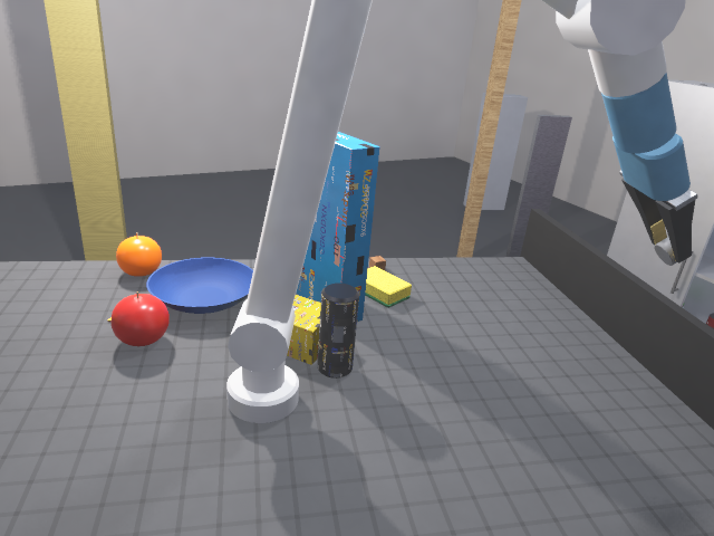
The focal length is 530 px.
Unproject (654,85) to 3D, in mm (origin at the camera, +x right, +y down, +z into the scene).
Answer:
(257, -158, 455)

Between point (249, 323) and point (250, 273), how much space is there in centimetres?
37.1

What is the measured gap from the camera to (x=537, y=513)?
58.4cm

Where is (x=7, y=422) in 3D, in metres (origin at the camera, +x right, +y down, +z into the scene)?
(-0.427, 0.189, 0.642)

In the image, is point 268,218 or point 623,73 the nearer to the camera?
point 623,73

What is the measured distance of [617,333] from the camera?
0.923 meters

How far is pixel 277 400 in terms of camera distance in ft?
2.186

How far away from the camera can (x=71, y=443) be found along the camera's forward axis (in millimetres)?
620

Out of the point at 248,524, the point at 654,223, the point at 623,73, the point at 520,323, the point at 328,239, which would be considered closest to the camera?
the point at 623,73

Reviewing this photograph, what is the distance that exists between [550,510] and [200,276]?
2.302ft

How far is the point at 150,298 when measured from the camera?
31.05 inches

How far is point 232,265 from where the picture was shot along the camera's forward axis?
1.002 metres

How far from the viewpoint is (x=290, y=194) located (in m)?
0.558

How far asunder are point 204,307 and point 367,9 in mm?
533

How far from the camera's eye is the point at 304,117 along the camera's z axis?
0.525 m

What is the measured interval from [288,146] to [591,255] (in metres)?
0.687

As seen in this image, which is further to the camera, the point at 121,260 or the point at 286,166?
the point at 121,260

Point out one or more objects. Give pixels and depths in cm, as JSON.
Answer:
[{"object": "sponge", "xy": [386, 287], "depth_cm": 97.5}, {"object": "bowl", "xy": [201, 285], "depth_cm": 98.0}, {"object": "can", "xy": [337, 329], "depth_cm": 72.9}]
